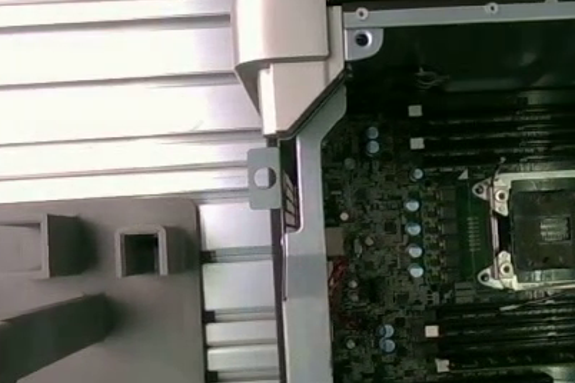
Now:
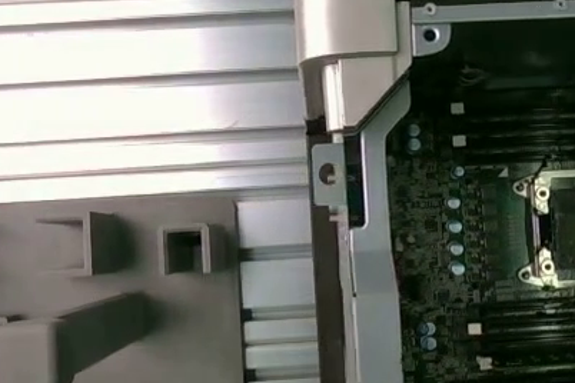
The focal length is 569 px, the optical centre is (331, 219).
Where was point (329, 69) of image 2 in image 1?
[263, 73]
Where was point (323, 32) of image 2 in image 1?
[256, 36]
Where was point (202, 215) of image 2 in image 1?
[162, 217]
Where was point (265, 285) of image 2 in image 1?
[228, 287]
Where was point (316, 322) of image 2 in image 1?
[276, 324]
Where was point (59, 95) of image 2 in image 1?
[22, 97]
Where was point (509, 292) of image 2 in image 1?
[469, 294]
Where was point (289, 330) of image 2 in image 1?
[251, 332]
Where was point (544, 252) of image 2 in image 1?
[503, 254]
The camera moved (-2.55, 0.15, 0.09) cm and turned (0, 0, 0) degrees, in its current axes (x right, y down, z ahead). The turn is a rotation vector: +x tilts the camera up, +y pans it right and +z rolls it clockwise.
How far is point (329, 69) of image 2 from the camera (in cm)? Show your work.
Same point in image 1: (263, 73)
Lens distortion: small
Corrected for the turn = (263, 73) rotated by (0, 0, 0) degrees = (263, 73)
Parallax in x = 263 - 329 = -66 px
Pixels from centre = 263 - 331 = -68 px
Depth = (focal length × move right - pixels from centre × move ahead) / parallax = (569 × (-2.55) - (-68) × 0.09) / (-66) = (-1450.95 - (-6.12)) / (-66) = -1444.83 / (-66) = 21.9 cm
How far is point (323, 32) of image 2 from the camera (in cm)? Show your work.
Same point in image 1: (256, 36)
Lens distortion: small
Corrected for the turn = (256, 36) rotated by (0, 0, 0) degrees = (256, 36)
Parallax in x = 256 - 323 = -67 px
Pixels from centre = 256 - 331 = -75 px
Depth = (focal length × move right - pixels from centre × move ahead) / parallax = (569 × (-2.55) - (-75) × 0.09) / (-67) = (-1450.95 - (-6.75)) / (-67) = -1444.2 / (-67) = 21.6 cm
